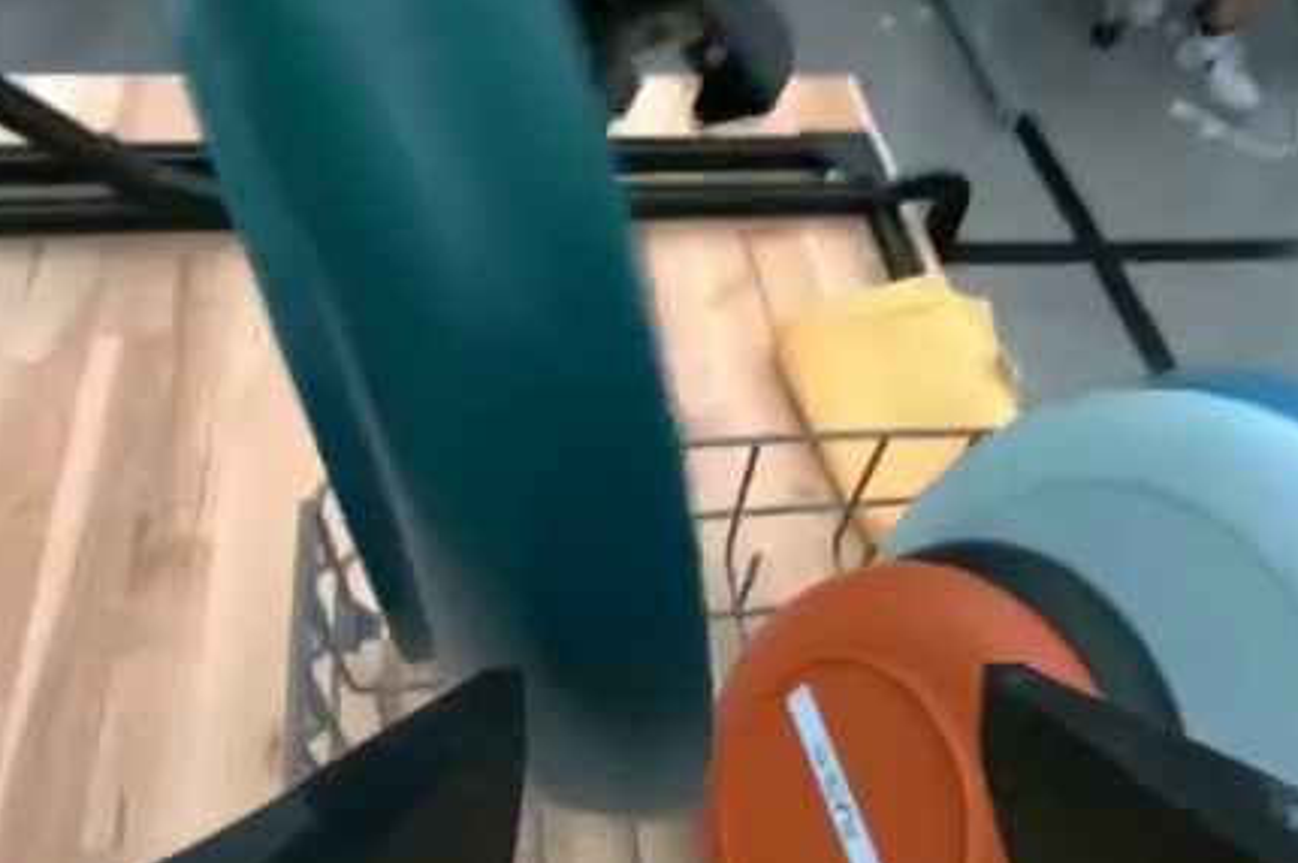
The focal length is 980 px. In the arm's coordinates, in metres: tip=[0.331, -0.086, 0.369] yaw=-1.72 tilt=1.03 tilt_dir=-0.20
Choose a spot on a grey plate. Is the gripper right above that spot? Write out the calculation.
Grey plate: pixel (1260, 641)
Going straight down, the gripper lands: below the image
Gap right in the image ≈ 0.188 m
Gap up in the image ≈ 0.107 m
Image right, in the arm's axes = (cos(yaw), sin(yaw)) = (cos(-1.72), sin(-1.72)) = (-0.149, -0.989)
Image up, in the arm's axes = (-sin(yaw), cos(yaw)) = (0.989, -0.149)
Move = gap right · image right + gap up · image up = 0.188 · (-0.149, -0.989) + 0.107 · (0.989, -0.149) = (0.078, -0.202) m
Target = tip + move = (0.331, -0.086) + (0.078, -0.202) = (0.409, -0.288) m
Distance to move = √(0.078² + (-0.202)²) = 0.217 m
Lined up (within 0.02 m)? 0.217 ≥ 0.02, so no
